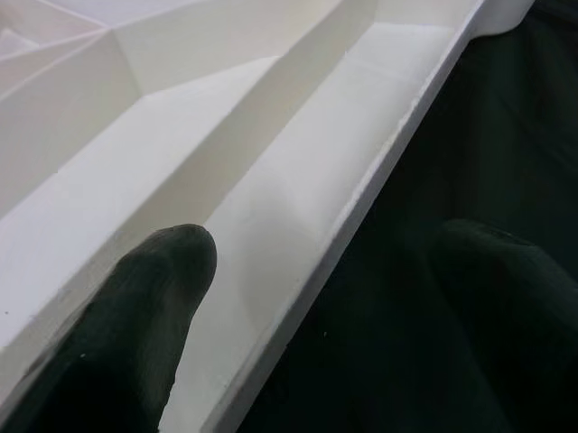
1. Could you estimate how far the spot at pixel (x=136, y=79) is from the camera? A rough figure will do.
Approximately 19 centimeters.
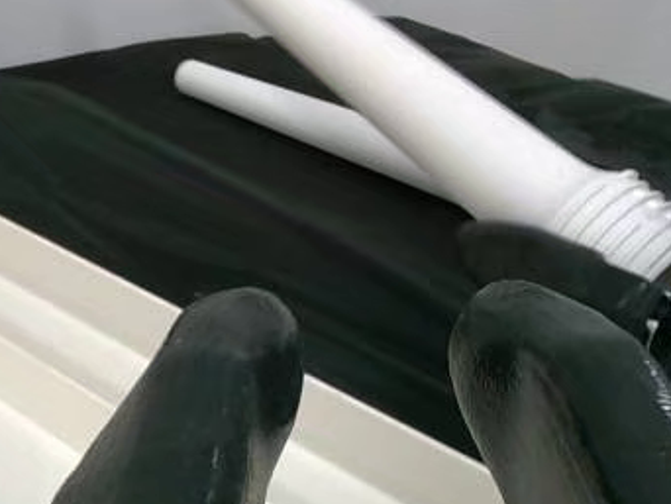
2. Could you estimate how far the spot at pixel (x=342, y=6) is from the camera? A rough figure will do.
Approximately 32 centimeters.
